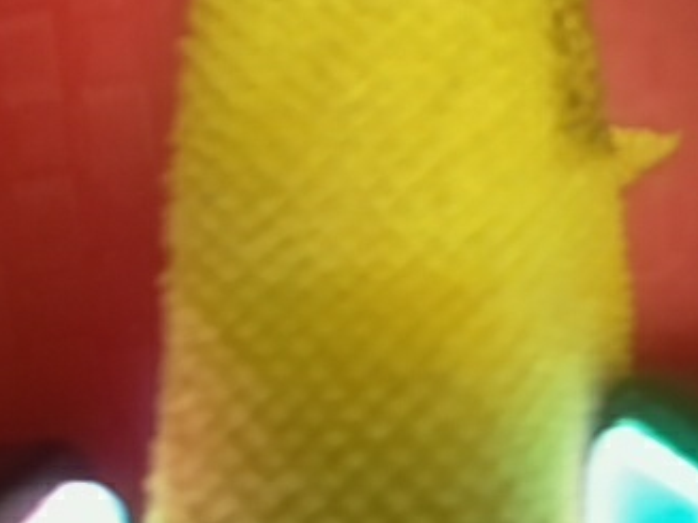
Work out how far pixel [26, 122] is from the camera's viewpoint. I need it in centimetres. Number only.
7.8
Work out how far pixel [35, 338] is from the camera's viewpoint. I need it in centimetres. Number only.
8.0
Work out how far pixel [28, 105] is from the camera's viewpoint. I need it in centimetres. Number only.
7.8
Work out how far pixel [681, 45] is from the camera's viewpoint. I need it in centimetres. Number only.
7.9
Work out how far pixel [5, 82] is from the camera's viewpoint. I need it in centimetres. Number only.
7.8
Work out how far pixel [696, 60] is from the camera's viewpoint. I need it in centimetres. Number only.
7.9
